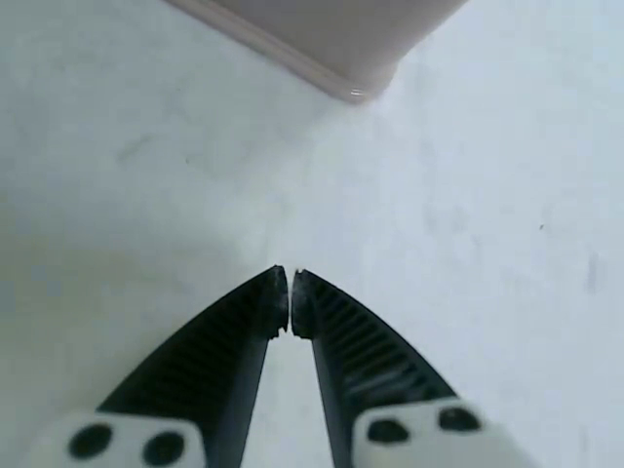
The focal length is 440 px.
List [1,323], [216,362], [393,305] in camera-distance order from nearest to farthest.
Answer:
[216,362] < [1,323] < [393,305]

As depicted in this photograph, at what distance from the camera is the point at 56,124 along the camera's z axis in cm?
14.5

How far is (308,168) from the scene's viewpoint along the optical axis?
0.555ft

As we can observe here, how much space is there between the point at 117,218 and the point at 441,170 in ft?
0.419

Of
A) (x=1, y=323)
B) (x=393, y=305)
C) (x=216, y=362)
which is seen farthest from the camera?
(x=393, y=305)

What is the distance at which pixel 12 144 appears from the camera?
139mm

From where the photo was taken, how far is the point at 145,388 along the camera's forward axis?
87 mm

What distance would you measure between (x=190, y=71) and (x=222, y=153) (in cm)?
3.3

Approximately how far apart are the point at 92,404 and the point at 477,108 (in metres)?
0.190

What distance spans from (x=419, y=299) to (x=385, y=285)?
16 millimetres

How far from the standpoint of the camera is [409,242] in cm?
17.8

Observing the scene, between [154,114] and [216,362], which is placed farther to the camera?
[154,114]

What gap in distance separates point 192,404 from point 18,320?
0.267ft

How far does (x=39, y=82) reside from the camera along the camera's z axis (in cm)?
14.5

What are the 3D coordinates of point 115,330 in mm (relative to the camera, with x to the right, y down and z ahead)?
(-65, 30, 139)

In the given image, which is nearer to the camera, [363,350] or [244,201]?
[363,350]

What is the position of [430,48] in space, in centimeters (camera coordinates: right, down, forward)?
(4.9, -8.4, 19.9)

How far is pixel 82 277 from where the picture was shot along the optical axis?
0.456ft

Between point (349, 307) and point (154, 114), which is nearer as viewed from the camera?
point (349, 307)

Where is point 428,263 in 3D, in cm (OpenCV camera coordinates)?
(4.3, 1.2, 17.9)

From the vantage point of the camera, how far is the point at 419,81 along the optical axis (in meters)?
0.193

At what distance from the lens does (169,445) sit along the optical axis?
0.243 ft

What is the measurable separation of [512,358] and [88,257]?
0.165 m
